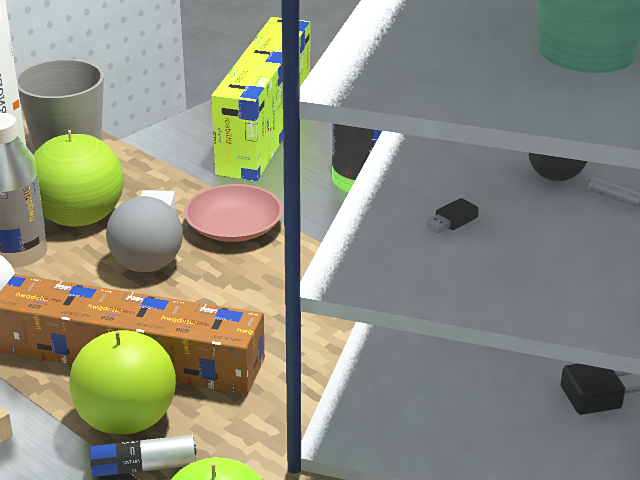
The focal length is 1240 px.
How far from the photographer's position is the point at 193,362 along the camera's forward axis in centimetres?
91.2

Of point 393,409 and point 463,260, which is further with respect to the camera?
point 393,409

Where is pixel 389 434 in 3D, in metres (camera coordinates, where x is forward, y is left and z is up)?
(0.866, -0.048, -0.136)

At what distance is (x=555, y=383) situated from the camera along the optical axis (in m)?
0.912

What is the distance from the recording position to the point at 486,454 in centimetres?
85.0

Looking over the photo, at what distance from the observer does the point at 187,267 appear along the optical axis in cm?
105.3

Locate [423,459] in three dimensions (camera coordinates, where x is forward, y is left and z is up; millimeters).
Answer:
(845, -71, -150)

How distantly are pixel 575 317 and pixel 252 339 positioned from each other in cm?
25.6

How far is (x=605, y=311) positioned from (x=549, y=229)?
0.094 m

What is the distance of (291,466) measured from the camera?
2.775ft

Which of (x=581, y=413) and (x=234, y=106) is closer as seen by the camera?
(x=581, y=413)

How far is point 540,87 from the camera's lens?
71.1 centimetres

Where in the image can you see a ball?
(144, 234)

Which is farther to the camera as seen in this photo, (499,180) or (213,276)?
(213,276)

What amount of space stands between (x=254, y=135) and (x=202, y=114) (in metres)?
0.156

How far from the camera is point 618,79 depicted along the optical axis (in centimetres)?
72.0

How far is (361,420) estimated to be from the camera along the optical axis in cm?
87.8

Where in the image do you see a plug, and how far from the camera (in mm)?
(594, 388), 876 mm
